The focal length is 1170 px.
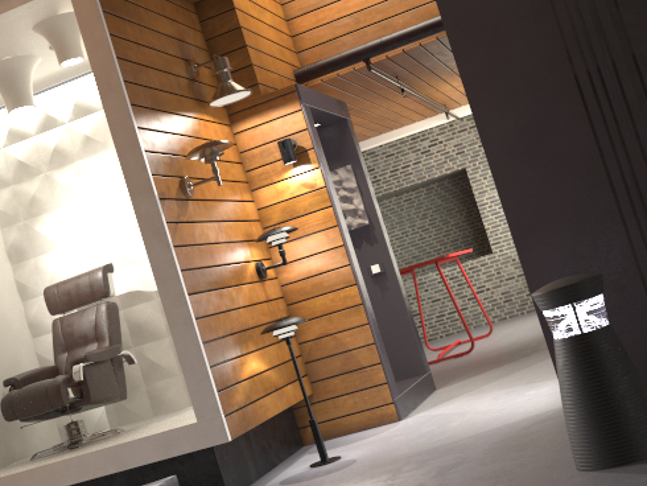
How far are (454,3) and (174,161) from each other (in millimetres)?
1807

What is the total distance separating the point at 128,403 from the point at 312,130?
2268 millimetres

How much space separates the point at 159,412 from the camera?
7.98m

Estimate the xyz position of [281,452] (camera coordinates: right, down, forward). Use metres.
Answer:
(-0.26, 1.31, 7.34)

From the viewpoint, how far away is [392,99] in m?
11.1

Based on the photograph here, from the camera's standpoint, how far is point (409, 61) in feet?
31.0

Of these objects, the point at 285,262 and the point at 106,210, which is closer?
the point at 285,262

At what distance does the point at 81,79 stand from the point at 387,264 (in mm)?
2676

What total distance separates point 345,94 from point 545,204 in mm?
4429

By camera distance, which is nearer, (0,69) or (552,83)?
(552,83)

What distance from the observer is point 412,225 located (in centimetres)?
1644

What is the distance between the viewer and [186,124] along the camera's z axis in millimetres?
6994

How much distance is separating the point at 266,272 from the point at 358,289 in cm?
64

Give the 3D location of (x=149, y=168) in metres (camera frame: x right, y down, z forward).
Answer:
(-0.93, -0.40, 6.20)

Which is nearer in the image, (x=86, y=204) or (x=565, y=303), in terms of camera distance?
(x=565, y=303)

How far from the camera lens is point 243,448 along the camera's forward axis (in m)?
6.73

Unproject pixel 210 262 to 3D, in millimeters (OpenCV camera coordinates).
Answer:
(-646, 109, 6652)

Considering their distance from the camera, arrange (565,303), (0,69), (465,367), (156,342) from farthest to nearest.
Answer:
(465,367), (156,342), (0,69), (565,303)

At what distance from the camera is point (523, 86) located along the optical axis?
19.1 feet

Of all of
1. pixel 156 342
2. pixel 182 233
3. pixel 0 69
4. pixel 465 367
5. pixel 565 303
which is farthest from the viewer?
pixel 465 367

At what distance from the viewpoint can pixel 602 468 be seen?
432 cm

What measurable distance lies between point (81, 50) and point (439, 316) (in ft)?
30.7

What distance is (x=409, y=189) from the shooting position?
1611 cm
